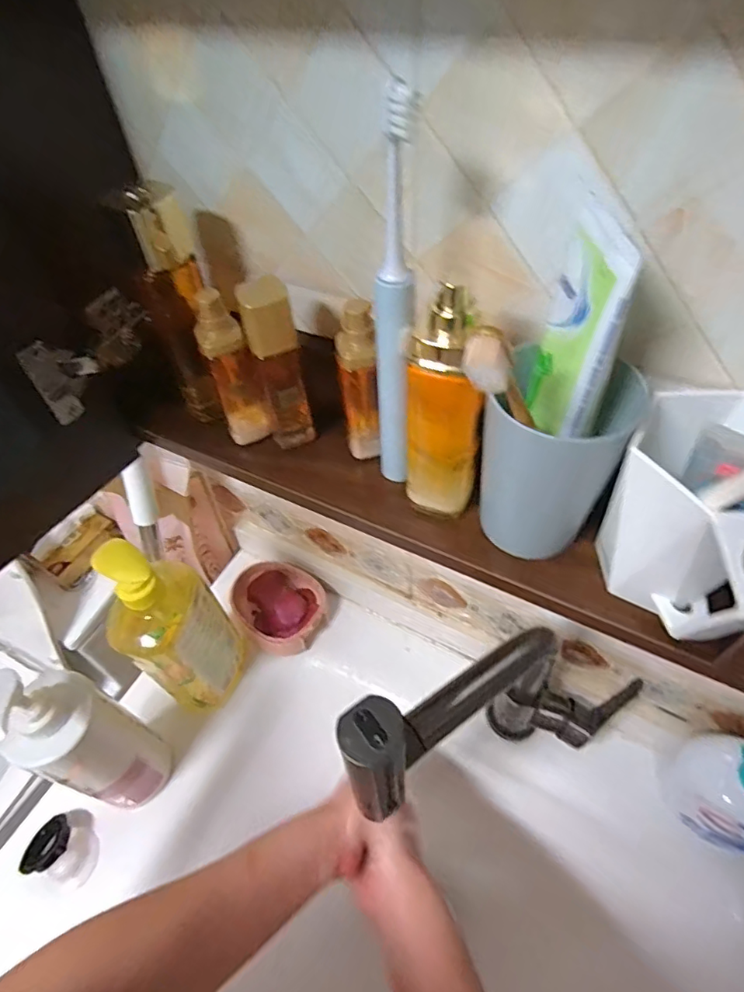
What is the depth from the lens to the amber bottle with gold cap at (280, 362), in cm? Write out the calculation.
Edge pixels: (258, 277), (298, 447)
Actual span across the view: about 11.9 cm
Apparent span = sqrt((298 - 258)^2 + (447 - 277)^2) = 175 px
Focal length: about 530 px
Distance = focal length * actual span / apparent span = 530 * 11.9 / 175 = 36.0 cm
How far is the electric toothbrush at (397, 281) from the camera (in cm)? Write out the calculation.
Edge pixels: (397, 79), (392, 483)
Actual span across the view: about 21.4 cm
Apparent span = sqrt((397 - 392)^2 + (483 - 79)^2) = 404 px
Distance = focal length * actual span / apparent span = 530 * 21.4 / 404 = 28.1 cm
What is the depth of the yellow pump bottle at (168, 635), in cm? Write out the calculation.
Edge pixels: (92, 556), (239, 681)
Actual span across the view: about 19.3 cm
Apparent span = sqrt((239 - 92)^2 + (681 - 556)^2) = 193 px
Distance = focal length * actual span / apparent span = 530 * 19.3 / 193 = 53.0 cm
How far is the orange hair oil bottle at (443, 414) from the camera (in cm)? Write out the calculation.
Edge pixels: (443, 283), (443, 516)
Actual span across the view: about 13.3 cm
Apparent span = 516 - 283 = 233 px
Distance = focal length * actual span / apparent span = 530 * 13.3 / 233 = 30.3 cm
